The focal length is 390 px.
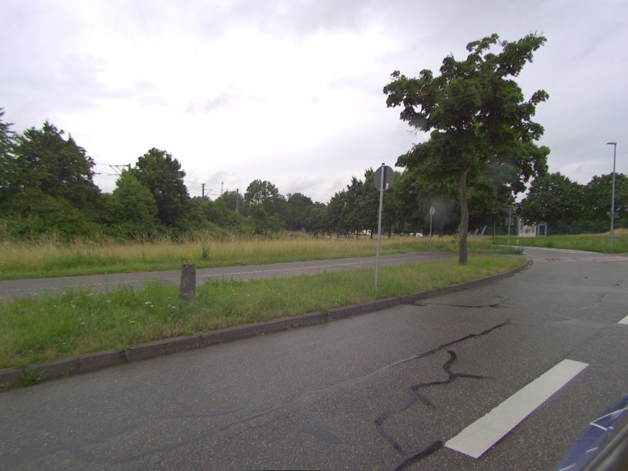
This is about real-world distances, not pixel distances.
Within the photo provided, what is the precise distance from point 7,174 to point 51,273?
2846 cm

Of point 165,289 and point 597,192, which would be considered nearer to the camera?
point 165,289

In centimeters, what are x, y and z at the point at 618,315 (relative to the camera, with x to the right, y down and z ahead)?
(560, 142, 758)

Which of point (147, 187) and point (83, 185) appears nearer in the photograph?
point (83, 185)

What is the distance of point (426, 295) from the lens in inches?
381

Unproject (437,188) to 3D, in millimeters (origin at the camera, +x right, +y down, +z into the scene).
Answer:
(10493, -3894, 33923)

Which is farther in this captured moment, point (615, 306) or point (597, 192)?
point (597, 192)

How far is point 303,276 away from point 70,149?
35.5m

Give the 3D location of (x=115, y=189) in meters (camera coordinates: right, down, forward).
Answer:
(-20.07, -4.48, 38.06)

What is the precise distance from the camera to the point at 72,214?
3177 centimetres

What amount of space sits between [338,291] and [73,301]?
4922 mm

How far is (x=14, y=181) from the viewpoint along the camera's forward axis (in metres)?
30.8

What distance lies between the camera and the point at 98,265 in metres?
11.3

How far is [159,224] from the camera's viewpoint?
147ft

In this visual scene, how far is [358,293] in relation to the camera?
836 cm

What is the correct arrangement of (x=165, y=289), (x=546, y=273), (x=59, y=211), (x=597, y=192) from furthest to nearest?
(x=597, y=192), (x=59, y=211), (x=546, y=273), (x=165, y=289)

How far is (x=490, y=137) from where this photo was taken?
1533cm

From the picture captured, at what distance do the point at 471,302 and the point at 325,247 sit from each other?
11565mm

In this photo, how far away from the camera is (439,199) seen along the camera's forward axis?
39025 mm

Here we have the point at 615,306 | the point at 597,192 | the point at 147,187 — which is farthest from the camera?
the point at 597,192

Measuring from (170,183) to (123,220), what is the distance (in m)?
8.06

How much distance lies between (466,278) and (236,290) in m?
7.51

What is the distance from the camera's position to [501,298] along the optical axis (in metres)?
9.52
